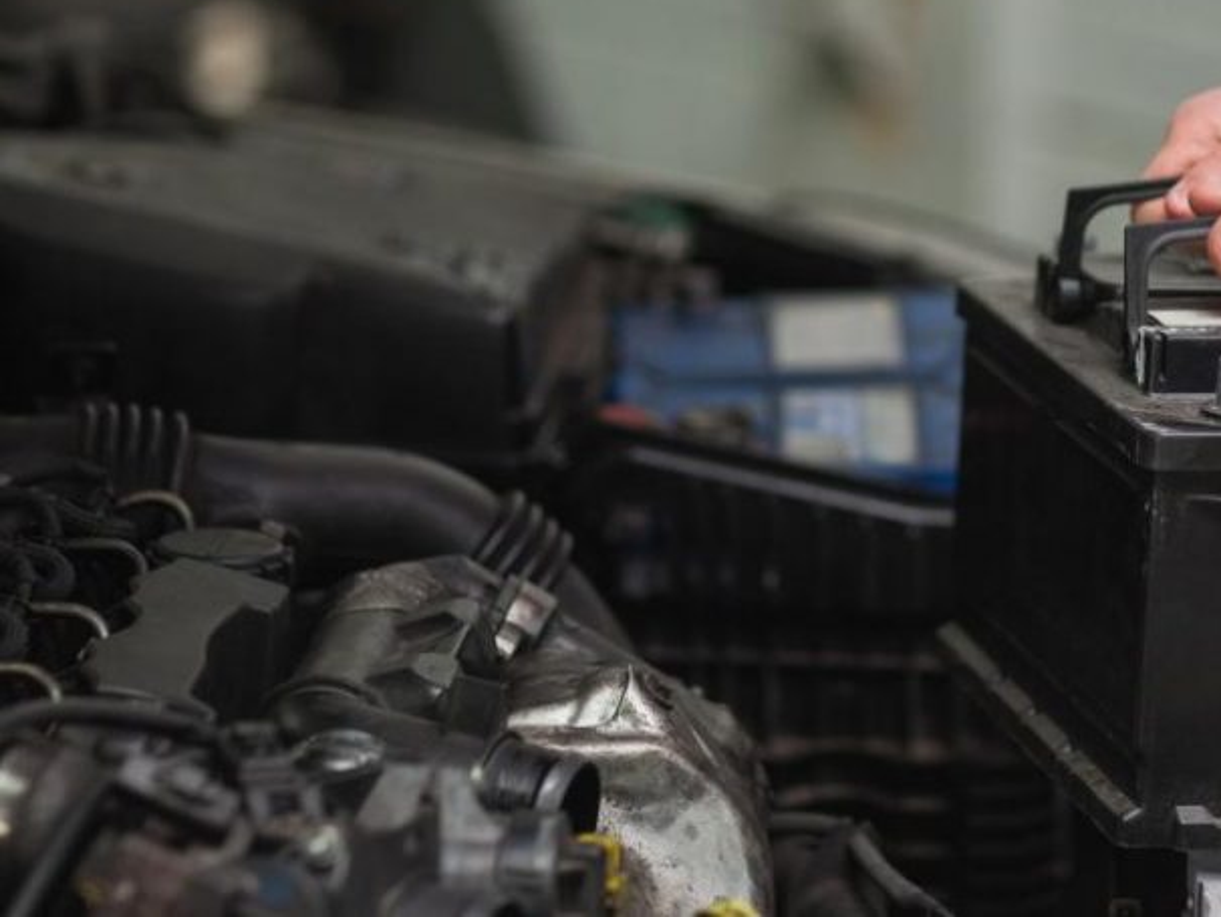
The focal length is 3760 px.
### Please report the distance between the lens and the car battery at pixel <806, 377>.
Depth: 2.020 meters.

